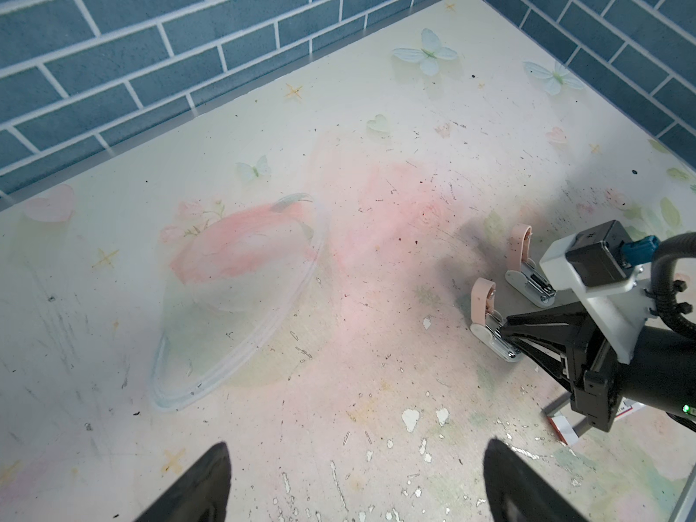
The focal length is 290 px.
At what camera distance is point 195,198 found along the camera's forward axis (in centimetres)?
37.6

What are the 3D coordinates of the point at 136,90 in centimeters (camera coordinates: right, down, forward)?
(-26.5, -19.9, 39.3)

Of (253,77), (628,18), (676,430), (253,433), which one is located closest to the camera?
(253,433)

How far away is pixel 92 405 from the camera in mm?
275

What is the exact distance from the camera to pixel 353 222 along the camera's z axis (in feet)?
1.26

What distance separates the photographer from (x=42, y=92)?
13.23 inches

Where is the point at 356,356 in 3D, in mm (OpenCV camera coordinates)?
(10, 100, 317)

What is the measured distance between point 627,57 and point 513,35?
20.1 cm

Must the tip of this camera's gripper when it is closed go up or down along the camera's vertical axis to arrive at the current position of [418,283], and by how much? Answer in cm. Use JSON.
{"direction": "up", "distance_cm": 2.9}

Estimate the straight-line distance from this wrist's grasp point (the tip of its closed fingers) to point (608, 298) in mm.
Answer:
216

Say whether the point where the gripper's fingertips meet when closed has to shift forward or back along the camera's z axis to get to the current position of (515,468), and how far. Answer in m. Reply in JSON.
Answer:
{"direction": "back", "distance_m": 0.018}

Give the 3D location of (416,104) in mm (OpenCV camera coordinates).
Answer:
(111, -231, 484)

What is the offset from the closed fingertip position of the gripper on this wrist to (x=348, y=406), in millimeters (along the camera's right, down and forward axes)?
(-1, 84, 207)

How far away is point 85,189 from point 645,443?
2.340 ft

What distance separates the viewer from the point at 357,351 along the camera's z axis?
0.32 metres

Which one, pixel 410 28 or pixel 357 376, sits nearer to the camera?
pixel 357 376

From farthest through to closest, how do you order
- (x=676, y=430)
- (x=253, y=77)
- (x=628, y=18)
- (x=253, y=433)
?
(x=628, y=18) > (x=253, y=77) > (x=676, y=430) > (x=253, y=433)

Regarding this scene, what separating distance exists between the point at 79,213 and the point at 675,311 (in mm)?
555

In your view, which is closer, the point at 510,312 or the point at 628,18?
the point at 510,312

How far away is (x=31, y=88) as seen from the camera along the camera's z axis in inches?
12.95

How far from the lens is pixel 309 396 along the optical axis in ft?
0.97

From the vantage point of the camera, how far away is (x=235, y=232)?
0.36 meters

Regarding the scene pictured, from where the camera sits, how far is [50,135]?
0.36m

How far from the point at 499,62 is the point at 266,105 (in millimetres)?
425

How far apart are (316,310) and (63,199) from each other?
0.32 m

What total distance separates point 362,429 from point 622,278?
246 mm

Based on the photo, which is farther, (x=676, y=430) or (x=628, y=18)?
(x=628, y=18)
